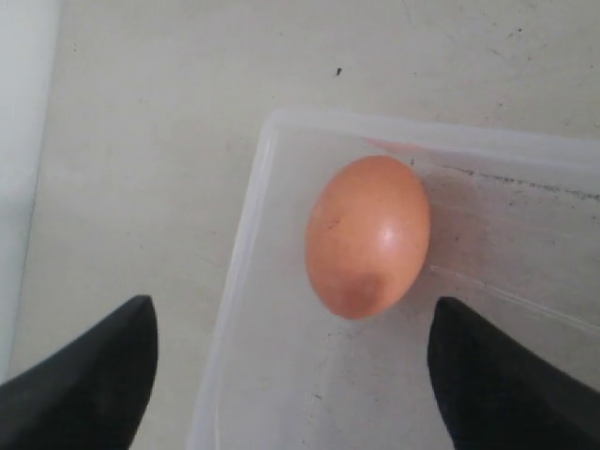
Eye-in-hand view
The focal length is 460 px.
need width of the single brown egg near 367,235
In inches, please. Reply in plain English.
The single brown egg near 367,235 measures 1.7in across.
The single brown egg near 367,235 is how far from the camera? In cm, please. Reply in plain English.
The single brown egg near 367,235 appears at a camera distance of 14.0cm.
